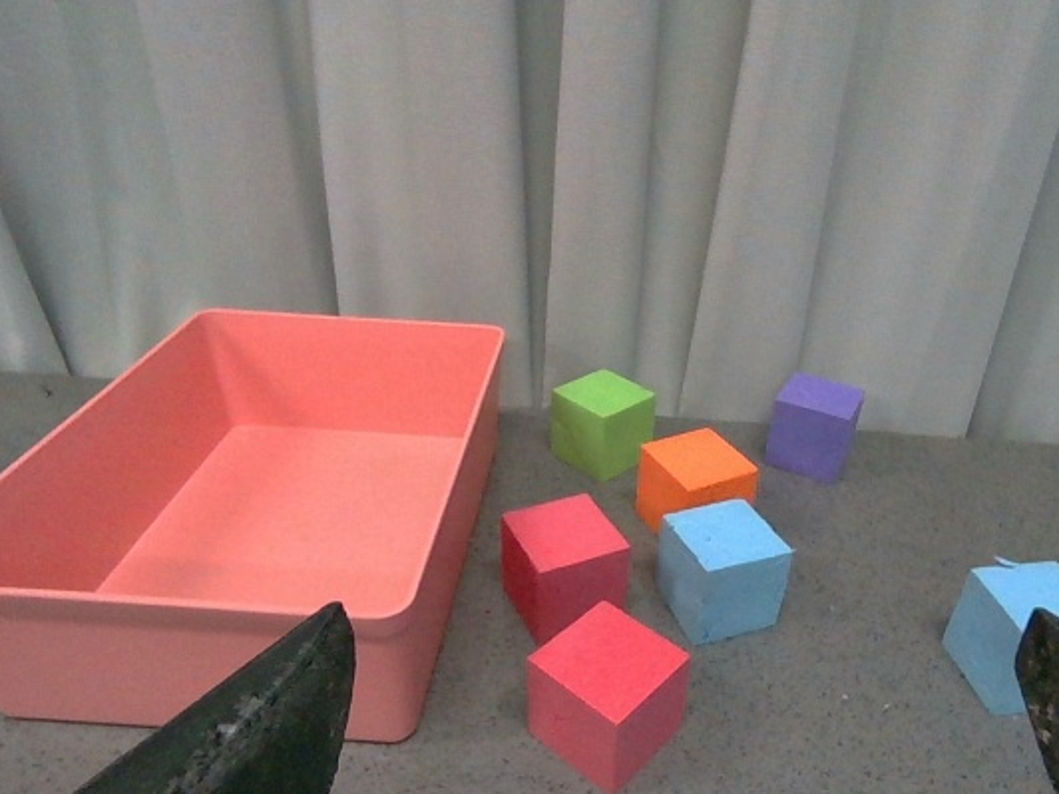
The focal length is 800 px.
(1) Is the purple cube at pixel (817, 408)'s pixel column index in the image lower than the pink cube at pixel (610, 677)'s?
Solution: No
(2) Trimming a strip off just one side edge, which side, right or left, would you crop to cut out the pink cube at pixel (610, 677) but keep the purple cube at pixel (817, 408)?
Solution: Left
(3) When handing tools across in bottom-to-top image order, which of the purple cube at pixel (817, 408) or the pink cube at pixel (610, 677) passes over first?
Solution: The pink cube
